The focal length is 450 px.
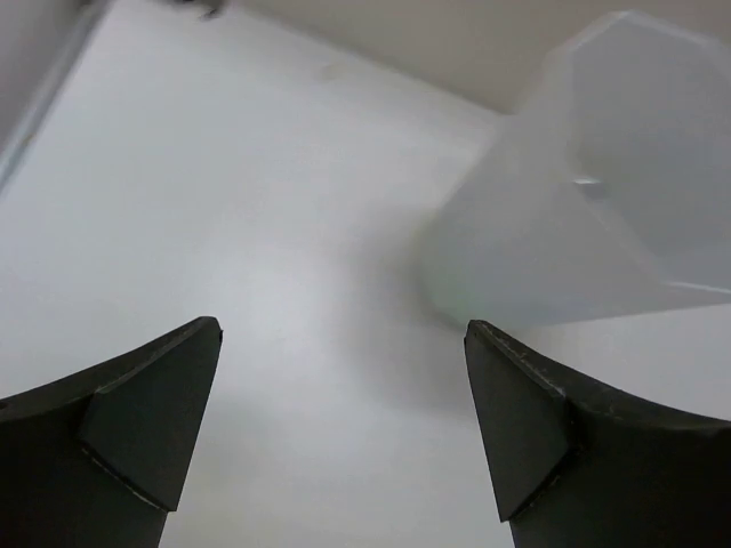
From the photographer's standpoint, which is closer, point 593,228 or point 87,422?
point 87,422

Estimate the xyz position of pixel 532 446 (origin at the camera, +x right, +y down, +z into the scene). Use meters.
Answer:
(0.037, 0.035, 0.093)

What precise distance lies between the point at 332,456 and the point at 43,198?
380 millimetres

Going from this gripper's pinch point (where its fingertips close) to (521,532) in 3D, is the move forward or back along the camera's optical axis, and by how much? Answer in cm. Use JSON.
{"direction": "back", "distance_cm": 4.9}

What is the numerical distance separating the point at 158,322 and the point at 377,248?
24.4 centimetres

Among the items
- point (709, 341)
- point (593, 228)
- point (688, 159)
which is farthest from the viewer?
point (709, 341)

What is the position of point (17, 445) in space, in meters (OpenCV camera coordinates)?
(-0.047, 0.023, 0.062)

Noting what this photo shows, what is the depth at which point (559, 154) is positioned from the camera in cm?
30.9

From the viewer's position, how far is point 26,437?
64 millimetres

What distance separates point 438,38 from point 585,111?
0.245 m

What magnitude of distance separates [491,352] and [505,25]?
56.1 cm

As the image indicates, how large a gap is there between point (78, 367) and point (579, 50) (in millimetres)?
499

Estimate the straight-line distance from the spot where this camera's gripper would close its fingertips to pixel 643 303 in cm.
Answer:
29.2

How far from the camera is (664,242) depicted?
45.5 centimetres

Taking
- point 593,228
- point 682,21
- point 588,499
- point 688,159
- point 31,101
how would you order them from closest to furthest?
point 588,499 < point 593,228 < point 688,159 < point 31,101 < point 682,21

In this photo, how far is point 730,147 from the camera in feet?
1.306

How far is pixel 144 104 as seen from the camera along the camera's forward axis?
484 millimetres

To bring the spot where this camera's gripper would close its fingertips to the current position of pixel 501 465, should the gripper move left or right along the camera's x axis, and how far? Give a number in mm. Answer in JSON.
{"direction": "right", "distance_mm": 42}

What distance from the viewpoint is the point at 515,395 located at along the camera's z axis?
0.103 metres

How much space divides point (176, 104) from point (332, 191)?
0.197 meters

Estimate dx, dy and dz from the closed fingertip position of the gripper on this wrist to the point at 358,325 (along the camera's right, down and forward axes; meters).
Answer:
(0.007, 0.035, 0.337)

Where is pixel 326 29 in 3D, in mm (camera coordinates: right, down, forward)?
(-40, -324, 578)

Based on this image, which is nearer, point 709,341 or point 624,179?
point 624,179

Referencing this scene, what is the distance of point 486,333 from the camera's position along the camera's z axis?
5.04 inches

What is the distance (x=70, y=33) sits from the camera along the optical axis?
1.626 feet

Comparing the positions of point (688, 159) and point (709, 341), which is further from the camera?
point (709, 341)

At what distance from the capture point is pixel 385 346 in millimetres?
489
